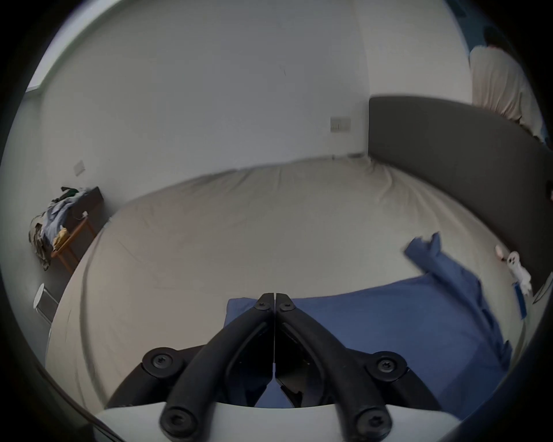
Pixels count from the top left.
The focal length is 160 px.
Q: Give me the depth of pixel (151, 276). (Unit: cm) No need to be exact. Don't use digits.
A: Thirty-seven centimetres
Q: Tell me the distance from the viewpoint to pixel (389, 144). (Unit: cm) No need to be exact. Don't use digits.
A: Eighty-four centimetres
Q: Find the distance between pixel (280, 274) and the camera. (Unit: cm) No need to be exact. Don't use digits.
A: Thirty-five centimetres
